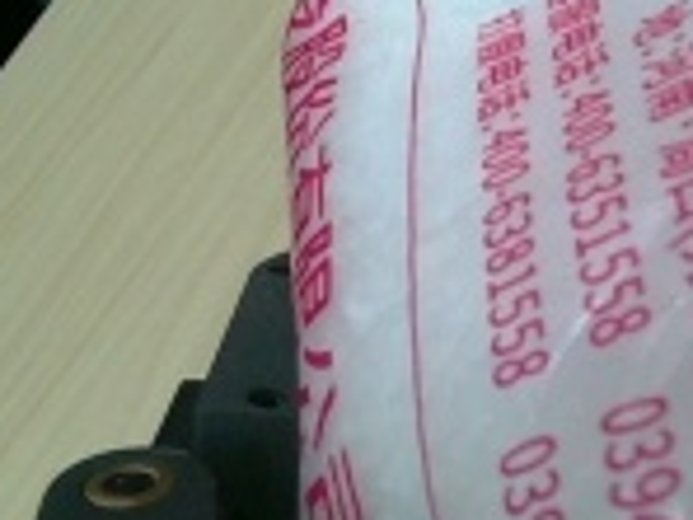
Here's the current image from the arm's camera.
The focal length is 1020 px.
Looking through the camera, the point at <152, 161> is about 35.0 cm away.
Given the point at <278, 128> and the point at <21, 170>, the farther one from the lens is the point at <21, 170>.
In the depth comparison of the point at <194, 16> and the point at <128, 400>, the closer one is the point at <128, 400>.
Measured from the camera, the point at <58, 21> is 46.2 cm away.
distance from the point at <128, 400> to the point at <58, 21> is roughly 22.8 cm
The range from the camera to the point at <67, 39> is 44.5 cm.
